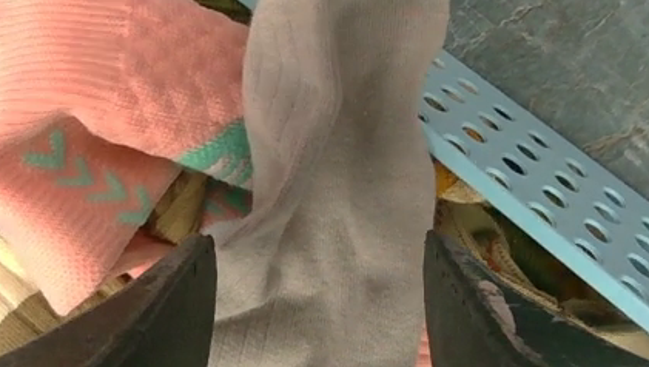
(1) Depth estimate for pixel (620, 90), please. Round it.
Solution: It's 0.22 meters away.
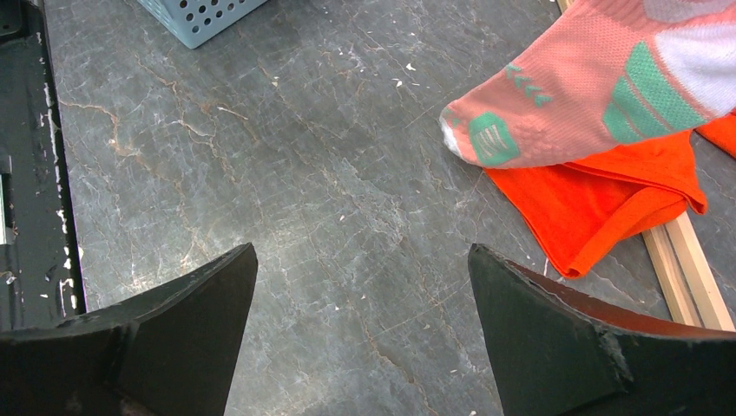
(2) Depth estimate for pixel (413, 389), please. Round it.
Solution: It's 0.29 meters away.
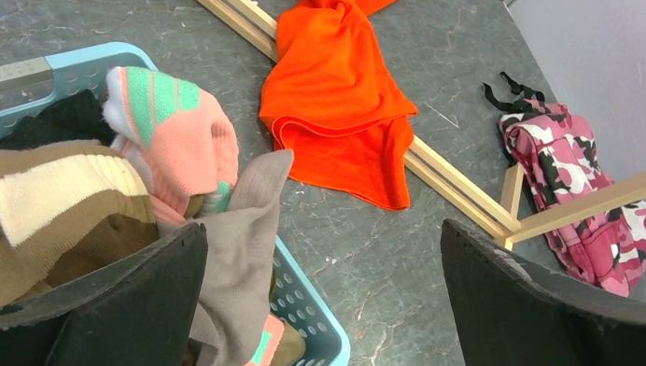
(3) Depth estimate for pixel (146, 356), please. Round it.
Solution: It's 0.10 meters away.
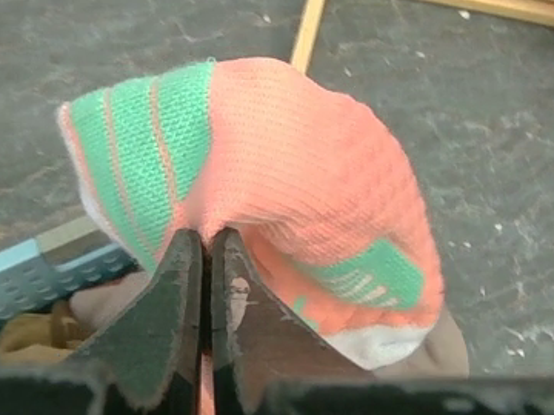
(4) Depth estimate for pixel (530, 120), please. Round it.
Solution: It's 0.50 meters away.
